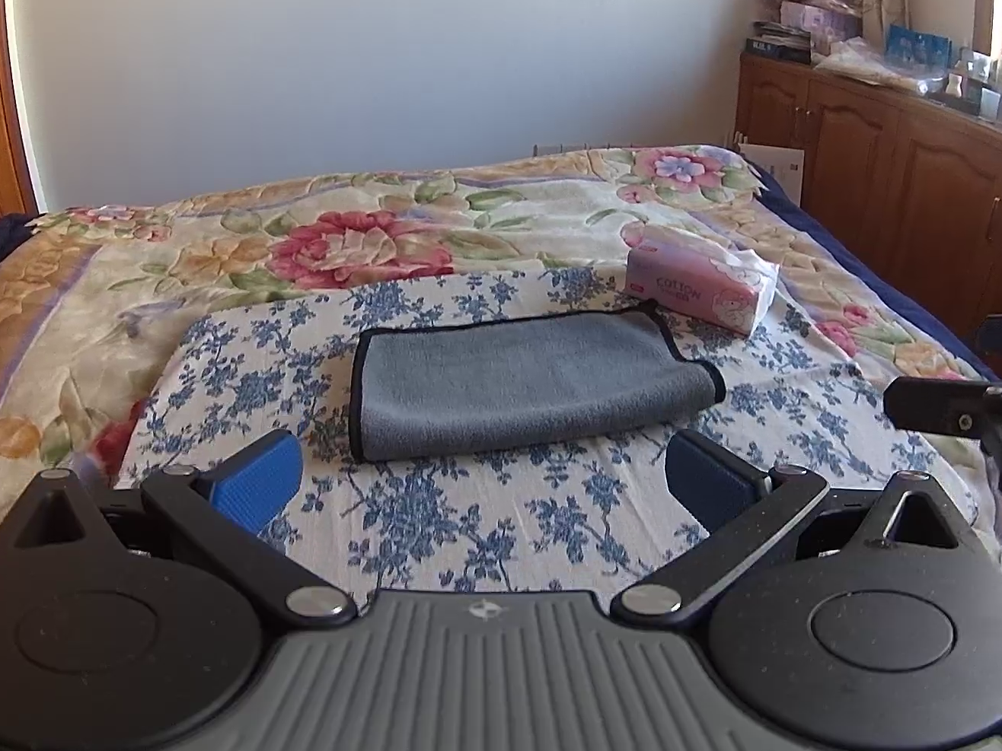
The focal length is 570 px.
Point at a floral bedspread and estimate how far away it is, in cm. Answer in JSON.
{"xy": [48, 372], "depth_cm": 48.9}
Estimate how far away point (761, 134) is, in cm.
170.3
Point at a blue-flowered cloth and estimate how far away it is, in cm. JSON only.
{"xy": [564, 516], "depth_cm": 35.2}
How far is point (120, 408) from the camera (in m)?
0.472
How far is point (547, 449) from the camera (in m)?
0.409
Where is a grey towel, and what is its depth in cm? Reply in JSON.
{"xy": [577, 375], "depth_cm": 47.8}
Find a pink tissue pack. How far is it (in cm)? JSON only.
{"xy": [700, 279], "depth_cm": 55.2}
